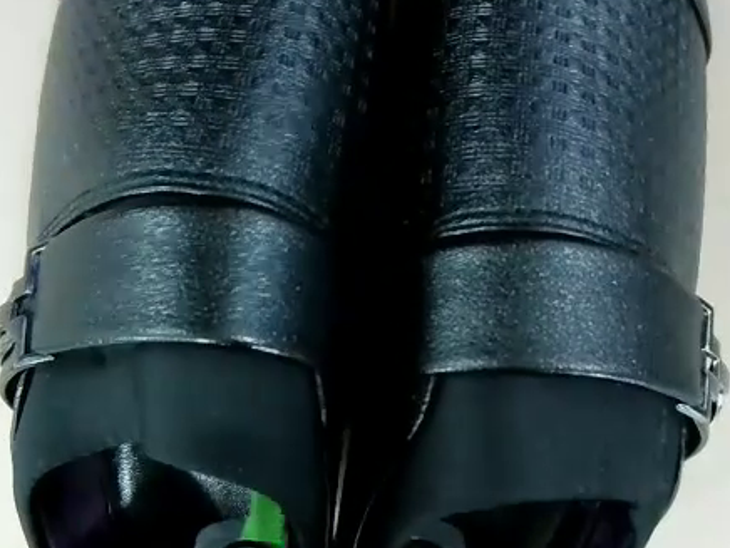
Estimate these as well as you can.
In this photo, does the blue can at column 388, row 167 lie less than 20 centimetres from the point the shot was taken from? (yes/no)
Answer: not in the image
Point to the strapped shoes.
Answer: column 211, row 233
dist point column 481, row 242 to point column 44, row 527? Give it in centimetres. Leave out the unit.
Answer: 9.0
